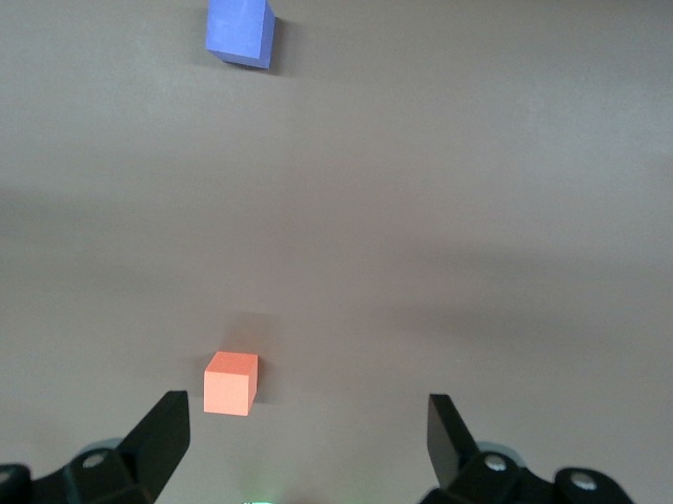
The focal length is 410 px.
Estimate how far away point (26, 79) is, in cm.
50.3
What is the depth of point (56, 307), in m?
0.579
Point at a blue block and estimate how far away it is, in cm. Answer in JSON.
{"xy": [239, 34], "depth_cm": 43.4}
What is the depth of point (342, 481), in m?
0.654
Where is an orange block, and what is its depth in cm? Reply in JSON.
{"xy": [229, 377], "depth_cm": 54.4}
